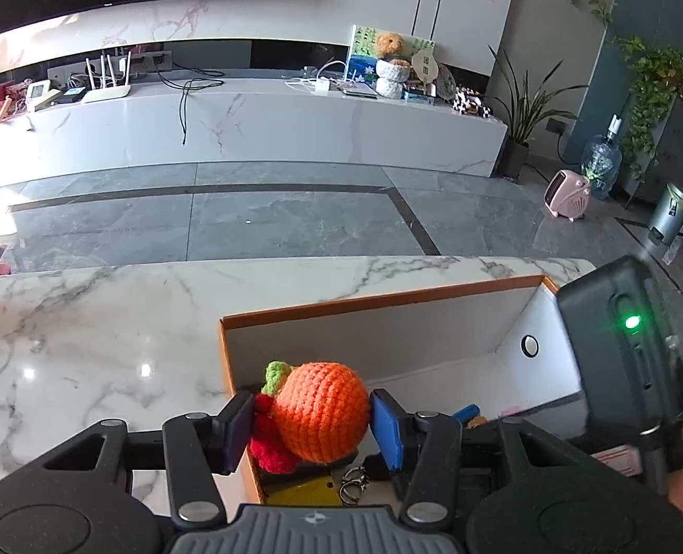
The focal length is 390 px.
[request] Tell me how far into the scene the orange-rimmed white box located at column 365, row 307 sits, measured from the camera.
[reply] 0.27 meters
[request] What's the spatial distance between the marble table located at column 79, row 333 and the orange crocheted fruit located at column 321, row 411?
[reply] 0.32 meters
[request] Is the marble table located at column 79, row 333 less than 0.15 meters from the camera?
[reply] No
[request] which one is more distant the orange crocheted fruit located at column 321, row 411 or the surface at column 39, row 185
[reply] The surface at column 39, row 185
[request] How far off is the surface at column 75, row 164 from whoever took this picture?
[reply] 1.27 meters
